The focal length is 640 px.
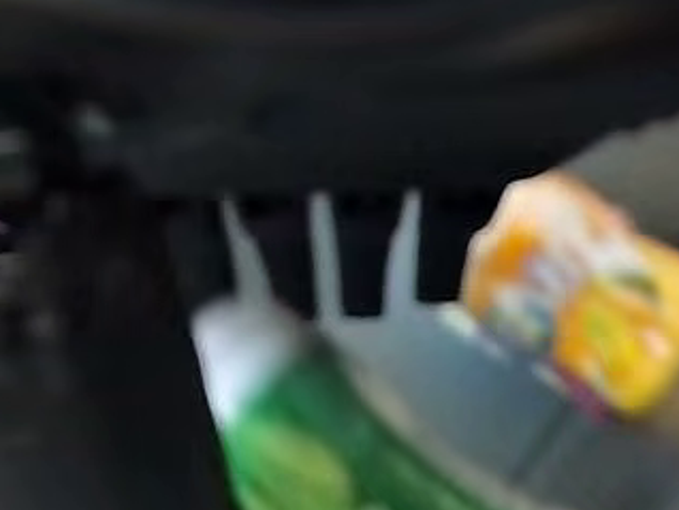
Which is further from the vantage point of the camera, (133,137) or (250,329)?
(250,329)

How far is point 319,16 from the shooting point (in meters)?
0.05

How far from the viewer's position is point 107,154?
0.204ft

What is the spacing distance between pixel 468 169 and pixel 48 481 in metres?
0.05

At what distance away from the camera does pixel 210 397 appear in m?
0.08

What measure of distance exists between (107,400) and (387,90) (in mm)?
38

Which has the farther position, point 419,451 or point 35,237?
point 419,451

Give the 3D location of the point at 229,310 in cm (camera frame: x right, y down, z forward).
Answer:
(-1.9, 1.0, 11.1)

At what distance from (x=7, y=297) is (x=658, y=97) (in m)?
0.06

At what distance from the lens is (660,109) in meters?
0.06

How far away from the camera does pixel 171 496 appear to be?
0.07 metres

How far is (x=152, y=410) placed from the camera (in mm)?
64

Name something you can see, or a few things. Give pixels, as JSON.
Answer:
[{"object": "yellow-orange packet", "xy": [598, 293]}]

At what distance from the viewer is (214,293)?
106mm

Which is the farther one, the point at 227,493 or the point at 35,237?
the point at 227,493

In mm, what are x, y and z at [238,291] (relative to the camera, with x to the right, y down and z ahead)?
(-18, 7, 115)

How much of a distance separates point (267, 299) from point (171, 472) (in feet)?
0.18

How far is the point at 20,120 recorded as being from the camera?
0.06m
